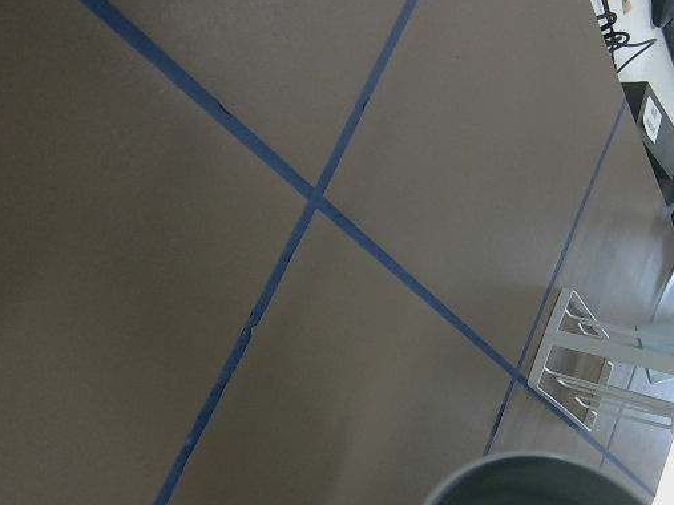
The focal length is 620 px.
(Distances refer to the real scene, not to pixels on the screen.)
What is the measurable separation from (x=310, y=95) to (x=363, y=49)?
62mm

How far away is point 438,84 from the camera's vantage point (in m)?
0.52

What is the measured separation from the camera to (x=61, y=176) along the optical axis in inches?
12.53

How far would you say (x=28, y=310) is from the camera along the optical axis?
31.6 cm

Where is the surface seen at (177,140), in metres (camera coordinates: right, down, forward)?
(-0.091, -0.064, 0.361)

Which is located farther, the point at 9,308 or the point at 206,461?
the point at 206,461

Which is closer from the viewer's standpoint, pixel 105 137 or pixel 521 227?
pixel 105 137

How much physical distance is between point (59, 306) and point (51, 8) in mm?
147

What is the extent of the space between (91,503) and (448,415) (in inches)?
14.42

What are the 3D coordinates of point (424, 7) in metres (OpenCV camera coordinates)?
(0.070, -0.194, 0.496)

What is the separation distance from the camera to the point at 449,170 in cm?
55.4

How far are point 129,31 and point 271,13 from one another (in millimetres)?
98

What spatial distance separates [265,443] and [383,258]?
0.567 feet

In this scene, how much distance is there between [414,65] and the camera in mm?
498

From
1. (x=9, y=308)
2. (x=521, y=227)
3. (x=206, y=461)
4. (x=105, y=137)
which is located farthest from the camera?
(x=521, y=227)

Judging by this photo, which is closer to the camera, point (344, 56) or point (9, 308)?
point (9, 308)

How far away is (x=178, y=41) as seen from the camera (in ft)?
1.16

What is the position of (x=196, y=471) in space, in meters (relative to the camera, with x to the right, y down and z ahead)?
(-0.092, 0.144, 0.404)

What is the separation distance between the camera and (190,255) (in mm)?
377

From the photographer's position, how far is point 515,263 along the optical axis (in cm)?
66.7

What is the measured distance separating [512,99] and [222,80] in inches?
13.36

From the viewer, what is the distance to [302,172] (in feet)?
1.42

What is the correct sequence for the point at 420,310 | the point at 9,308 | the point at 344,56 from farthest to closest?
the point at 420,310 > the point at 344,56 > the point at 9,308
